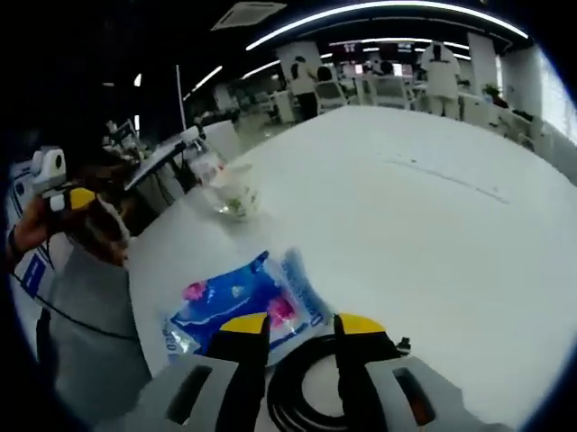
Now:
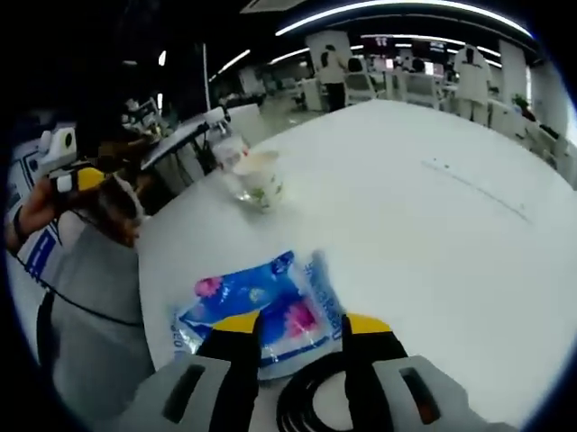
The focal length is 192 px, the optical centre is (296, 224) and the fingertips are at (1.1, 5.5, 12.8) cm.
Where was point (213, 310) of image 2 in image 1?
[200, 310]
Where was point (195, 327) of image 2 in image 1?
[185, 326]
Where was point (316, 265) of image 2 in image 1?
[292, 262]
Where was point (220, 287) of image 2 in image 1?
[206, 290]
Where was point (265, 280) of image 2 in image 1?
[245, 279]
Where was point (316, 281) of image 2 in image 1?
[292, 275]
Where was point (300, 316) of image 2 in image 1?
[280, 308]
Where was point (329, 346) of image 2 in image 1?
[309, 333]
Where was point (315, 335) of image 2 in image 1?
[295, 323]
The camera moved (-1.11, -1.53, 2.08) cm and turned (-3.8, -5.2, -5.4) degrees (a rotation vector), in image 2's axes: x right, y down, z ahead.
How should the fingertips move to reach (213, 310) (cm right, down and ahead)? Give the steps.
In image 1: (200, 310)
Lens distortion: large, but it has little effect on this depth
With the camera's turn undone = (200, 310) rotated by (3.8, 5.2, 5.4) degrees = (216, 284)
Parallax in y = 284 - 310 = -26 px
Pixels from centre = 284 - 224 = 60 px
Depth = (focal length * move down - pixels from centre * move ahead) / parallax = (192 * (-1.53) - 60 * 2.08) / (-26) = (-293.76 - 124.8) / (-26) = -418.56 / (-26) = 16.1 cm
Right of the camera ~ -8.2 cm
Down from the camera ~ 8.5 cm
From the fingertips = (right, down, depth) - fingertips = (-8.2, 8.5, 16.1) - (1.1, 5.5, 12.8) = (-9.3, 3.0, 3.3) cm
Is that point where the fingertips would close? no
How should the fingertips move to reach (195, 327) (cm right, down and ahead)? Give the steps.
In image 1: (185, 326)
Lens distortion: large, but it has little effect on this depth
With the camera's turn undone = (185, 326) rotated by (3.8, 5.2, 5.4) degrees = (202, 297)
Parallax in y = 297 - 327 = -30 px
Pixels from centre = 297 - 224 = 73 px
Depth = (focal length * move down - pixels from centre * move ahead) / parallax = (192 * (-1.53) - 73 * 2.08) / (-30) = (-293.76 - 151.84) / (-30) = -445.6 / (-30) = 14.9 cm
Right of the camera ~ -10.0 cm
Down from the camera ~ 10.2 cm
From the fingertips = (right, down, depth) - fingertips = (-10.0, 10.2, 14.9) - (1.1, 5.5, 12.8) = (-11.1, 4.7, 2.1) cm
Is that point where the fingertips would close? no
